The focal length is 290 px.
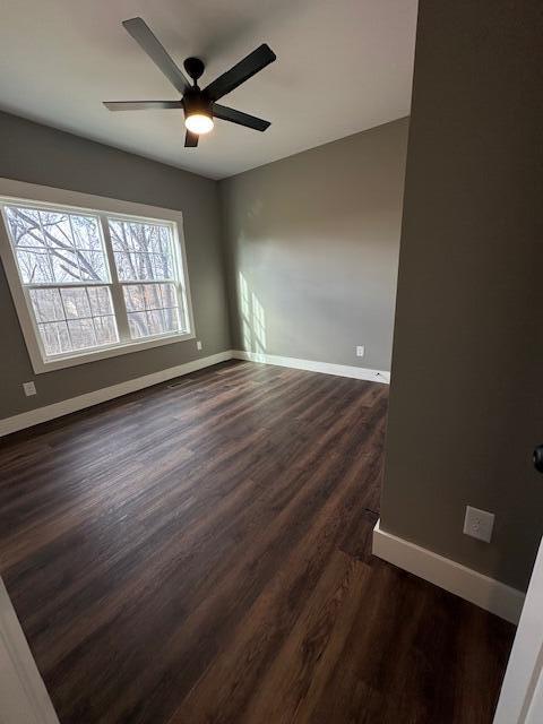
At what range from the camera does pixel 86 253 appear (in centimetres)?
310

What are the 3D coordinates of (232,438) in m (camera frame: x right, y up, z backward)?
(-0.33, -0.65, -2.44)

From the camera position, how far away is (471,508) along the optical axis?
106 centimetres

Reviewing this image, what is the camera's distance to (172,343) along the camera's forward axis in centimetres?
402

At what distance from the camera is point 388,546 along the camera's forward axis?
1291mm

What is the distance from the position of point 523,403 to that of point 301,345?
3.26m

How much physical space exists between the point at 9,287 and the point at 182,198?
7.61 feet

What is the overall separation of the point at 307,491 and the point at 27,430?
273 cm

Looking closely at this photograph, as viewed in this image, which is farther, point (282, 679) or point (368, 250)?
point (368, 250)

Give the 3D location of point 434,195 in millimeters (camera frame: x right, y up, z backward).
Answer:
(517, 528, -912)

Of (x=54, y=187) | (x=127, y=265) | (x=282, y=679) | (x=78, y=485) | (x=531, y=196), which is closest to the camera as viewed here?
(x=531, y=196)

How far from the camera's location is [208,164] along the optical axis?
3.67m

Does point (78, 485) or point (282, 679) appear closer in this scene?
point (282, 679)

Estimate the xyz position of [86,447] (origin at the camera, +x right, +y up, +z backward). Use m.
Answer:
(-1.55, -0.71, -2.41)

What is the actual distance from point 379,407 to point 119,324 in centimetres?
308

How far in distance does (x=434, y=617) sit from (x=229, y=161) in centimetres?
442

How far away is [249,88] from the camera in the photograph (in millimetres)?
2213

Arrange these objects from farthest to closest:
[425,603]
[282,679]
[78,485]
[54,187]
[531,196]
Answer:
[54,187]
[78,485]
[425,603]
[282,679]
[531,196]

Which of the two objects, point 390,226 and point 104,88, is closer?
point 104,88

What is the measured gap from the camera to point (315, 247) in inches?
144

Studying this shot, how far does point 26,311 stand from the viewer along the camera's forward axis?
8.82 ft

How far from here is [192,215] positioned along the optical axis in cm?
404

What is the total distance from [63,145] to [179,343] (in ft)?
7.73
